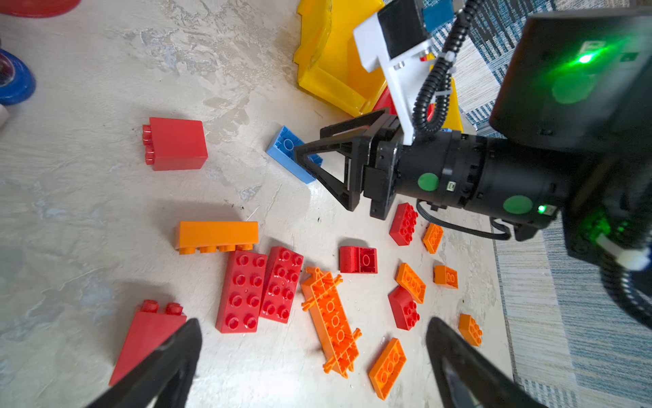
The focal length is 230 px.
camera-to-point at (516, 111) distance:
14 cm
the point at (492, 53) range from camera:
60 cm
the point at (533, 363) camera range:
57 cm
sensor-to-point at (181, 64) distance:
23 cm
